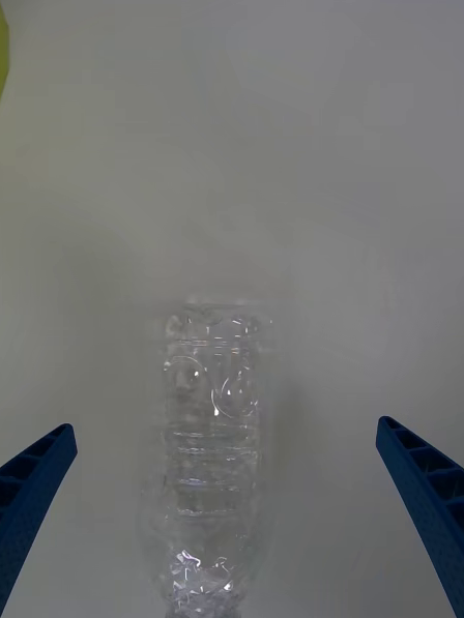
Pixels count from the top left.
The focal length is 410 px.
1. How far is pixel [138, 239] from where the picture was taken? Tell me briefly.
Close to 9 inches.
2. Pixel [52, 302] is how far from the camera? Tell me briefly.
Close to 9 inches.
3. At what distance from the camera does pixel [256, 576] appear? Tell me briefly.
Around 8 inches.
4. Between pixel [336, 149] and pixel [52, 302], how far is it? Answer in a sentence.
I'd say 7 inches.
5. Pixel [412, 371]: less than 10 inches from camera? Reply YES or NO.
YES
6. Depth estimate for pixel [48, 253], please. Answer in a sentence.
It's roughly 9 inches from the lens.
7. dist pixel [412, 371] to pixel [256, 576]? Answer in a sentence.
It's about 5 inches.
